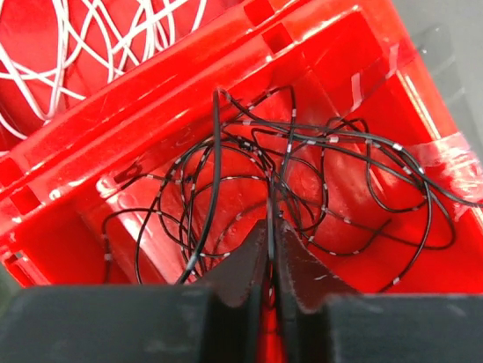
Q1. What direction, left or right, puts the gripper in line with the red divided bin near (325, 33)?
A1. right

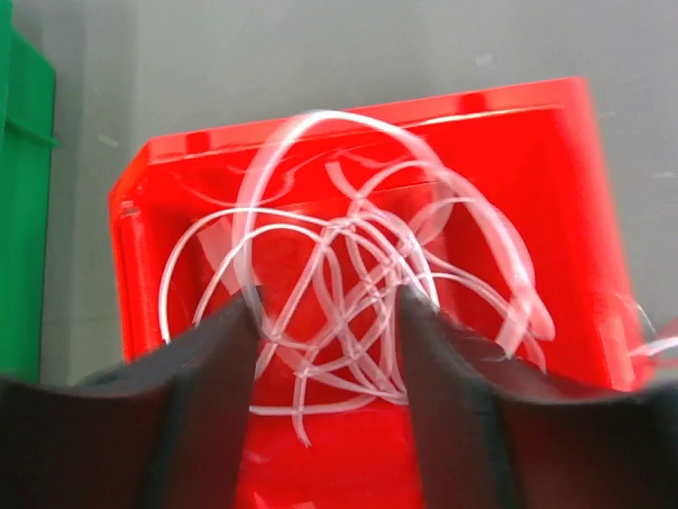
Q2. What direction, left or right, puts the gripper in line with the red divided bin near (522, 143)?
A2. right

